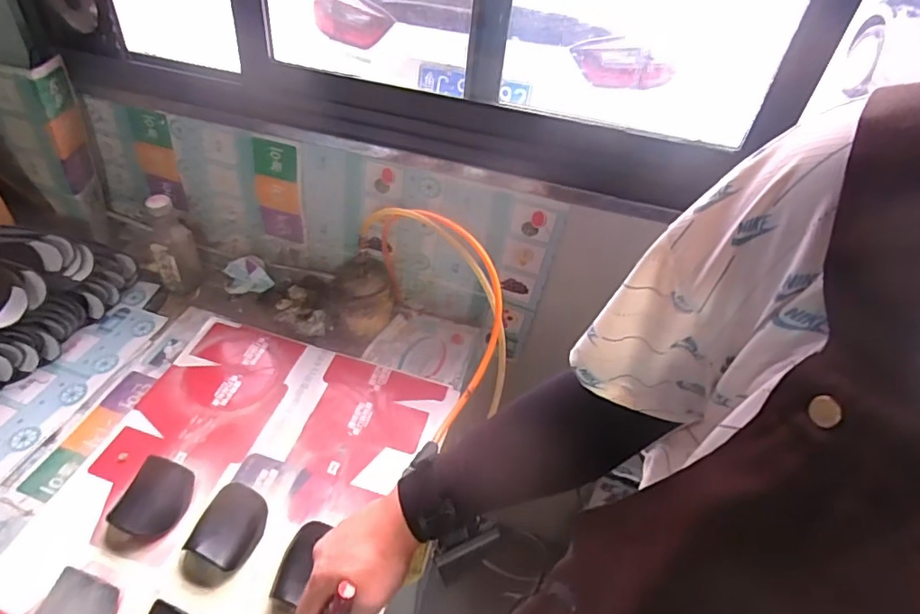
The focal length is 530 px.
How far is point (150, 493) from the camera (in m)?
0.688
